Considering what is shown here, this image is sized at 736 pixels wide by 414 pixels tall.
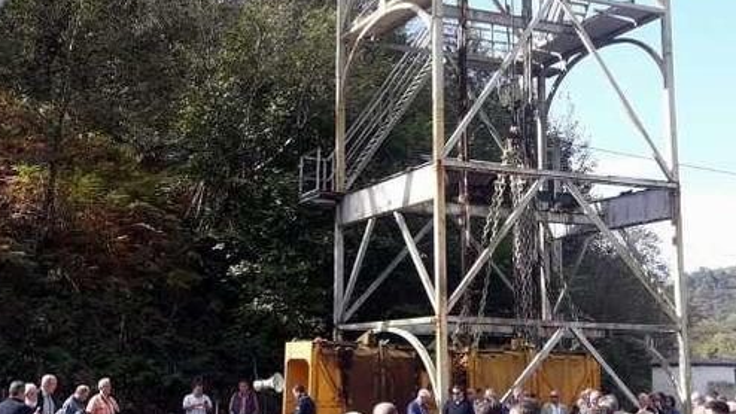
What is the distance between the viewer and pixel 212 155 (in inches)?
1035

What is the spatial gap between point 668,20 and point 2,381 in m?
16.0

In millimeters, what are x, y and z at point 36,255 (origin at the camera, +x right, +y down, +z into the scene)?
(-8066, 1178, 24069)

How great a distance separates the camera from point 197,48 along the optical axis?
28.5 meters

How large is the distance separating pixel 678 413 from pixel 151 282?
13.2 meters

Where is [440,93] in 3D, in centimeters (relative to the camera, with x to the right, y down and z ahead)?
(118, -187, 1644)

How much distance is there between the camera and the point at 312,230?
25140 millimetres

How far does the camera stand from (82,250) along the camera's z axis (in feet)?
81.1

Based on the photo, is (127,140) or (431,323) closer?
(431,323)

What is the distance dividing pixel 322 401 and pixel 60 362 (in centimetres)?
847

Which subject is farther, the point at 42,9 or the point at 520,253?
the point at 42,9

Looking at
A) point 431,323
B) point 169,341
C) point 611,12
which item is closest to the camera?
point 431,323

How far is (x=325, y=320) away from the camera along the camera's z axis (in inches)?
967

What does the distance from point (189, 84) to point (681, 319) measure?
15.0m

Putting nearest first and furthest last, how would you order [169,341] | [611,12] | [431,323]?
[431,323] → [611,12] → [169,341]

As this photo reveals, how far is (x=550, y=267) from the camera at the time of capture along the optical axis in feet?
72.9

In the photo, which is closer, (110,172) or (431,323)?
(431,323)

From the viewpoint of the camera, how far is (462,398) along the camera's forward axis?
15800mm

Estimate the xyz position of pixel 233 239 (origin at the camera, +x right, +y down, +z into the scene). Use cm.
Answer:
(-348, 83, 2560)

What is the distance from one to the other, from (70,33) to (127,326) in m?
7.58

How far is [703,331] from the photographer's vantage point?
197ft

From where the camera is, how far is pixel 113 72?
26.0 meters

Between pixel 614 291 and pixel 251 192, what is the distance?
14.5 meters
